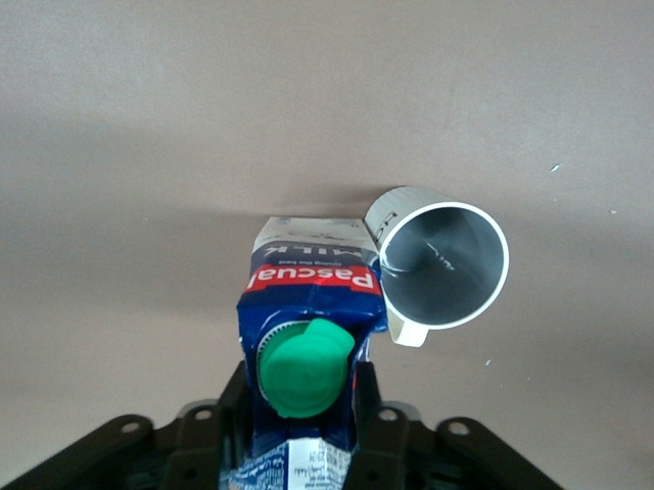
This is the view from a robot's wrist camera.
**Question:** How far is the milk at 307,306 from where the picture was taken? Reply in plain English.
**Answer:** Its depth is about 5.7 inches.

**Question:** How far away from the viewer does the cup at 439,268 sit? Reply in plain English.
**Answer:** Maybe 12.5 inches.

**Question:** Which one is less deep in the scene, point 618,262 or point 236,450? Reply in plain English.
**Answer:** That's point 236,450.

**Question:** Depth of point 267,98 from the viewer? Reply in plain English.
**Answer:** It's about 11.7 inches away.

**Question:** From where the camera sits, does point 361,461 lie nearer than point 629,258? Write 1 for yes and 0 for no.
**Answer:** 1

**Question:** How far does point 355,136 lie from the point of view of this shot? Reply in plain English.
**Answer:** 12.1 inches, roughly.

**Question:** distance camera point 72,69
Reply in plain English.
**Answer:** 11.3 inches from the camera.

